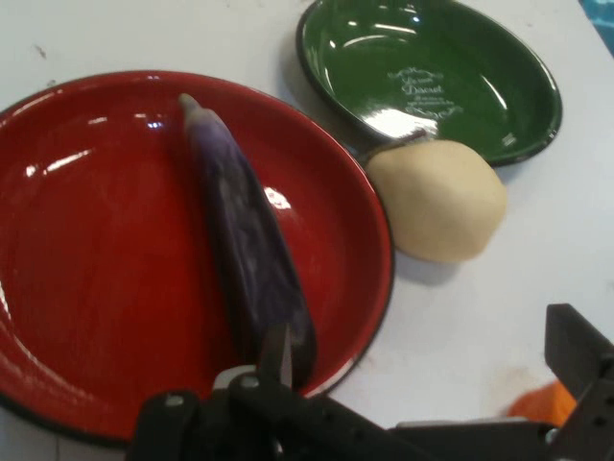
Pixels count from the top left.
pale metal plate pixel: can't see any pale metal plate
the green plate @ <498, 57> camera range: 525 mm
